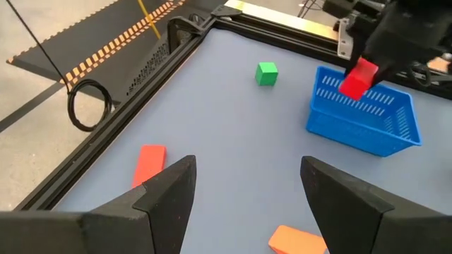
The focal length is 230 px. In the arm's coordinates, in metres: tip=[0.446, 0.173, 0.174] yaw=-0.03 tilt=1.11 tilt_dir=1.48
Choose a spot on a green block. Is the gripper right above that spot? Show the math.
Green block: at (267, 70)
Where the gripper would land: below the picture
Error right in the picture: about 0.073 m
Error up in the picture: about 0.292 m
Picture right, in the arm's axes = (cos(yaw), sin(yaw)) = (cos(-0.03), sin(-0.03)) = (1.000, -0.030)
Picture up, in the arm's axes = (-sin(yaw), cos(yaw)) = (0.030, 1.000)
Move = error right * picture right + error up * picture up = 0.073 * (1.000, -0.030) + 0.292 * (0.030, 1.000) = (0.082, 0.290) m
Target = tip + move = (0.446, 0.173) + (0.082, 0.290) = (0.528, 0.463) m
Distance to move = sqrt(0.082^2 + 0.290^2) = 0.301 m
Lined up (within 0.02 m)? 0.301 >= 0.02, so no
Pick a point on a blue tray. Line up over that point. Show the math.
Blue tray: at (377, 116)
Where the gripper would land: below the picture
Error right in the picture: about 0.270 m
Error up in the picture: about 0.226 m
Picture right, in the arm's axes = (cos(yaw), sin(yaw)) = (cos(-0.03), sin(-0.03)) = (1.000, -0.030)
Picture up, in the arm's axes = (-sin(yaw), cos(yaw)) = (0.030, 1.000)
Move = error right * picture right + error up * picture up = 0.270 * (1.000, -0.030) + 0.226 * (0.030, 1.000) = (0.277, 0.218) m
Target = tip + move = (0.446, 0.173) + (0.277, 0.218) = (0.723, 0.391) m
Distance to move = sqrt(0.277^2 + 0.218^2) = 0.352 m
Already lined up (within 0.02 m)? 0.352 >= 0.02, so no
